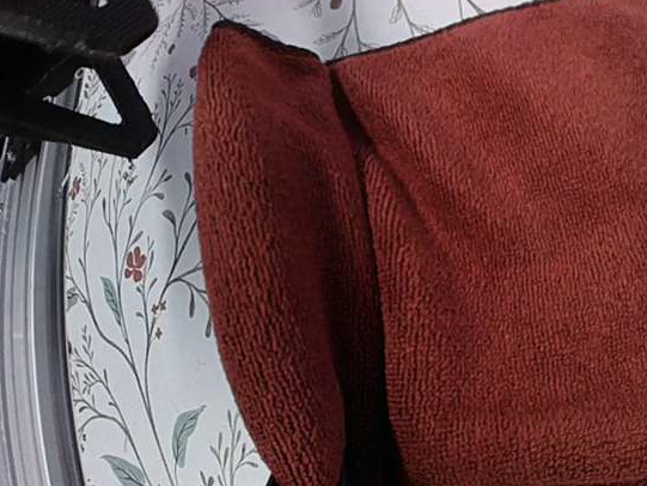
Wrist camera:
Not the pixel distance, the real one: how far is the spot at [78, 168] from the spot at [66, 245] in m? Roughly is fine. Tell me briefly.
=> 0.05 meters
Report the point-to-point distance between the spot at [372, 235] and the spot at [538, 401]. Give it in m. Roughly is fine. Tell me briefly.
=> approx 0.06 meters
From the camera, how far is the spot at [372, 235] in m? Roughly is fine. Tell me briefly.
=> Around 0.10 meters.
